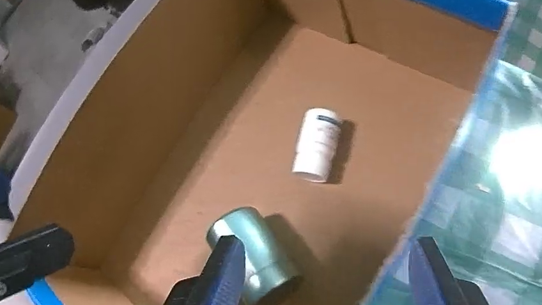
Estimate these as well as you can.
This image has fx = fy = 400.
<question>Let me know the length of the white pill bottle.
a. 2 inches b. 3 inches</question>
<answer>a</answer>
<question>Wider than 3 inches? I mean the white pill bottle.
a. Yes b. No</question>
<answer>b</answer>
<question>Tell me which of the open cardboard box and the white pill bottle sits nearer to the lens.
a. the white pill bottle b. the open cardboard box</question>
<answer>b</answer>
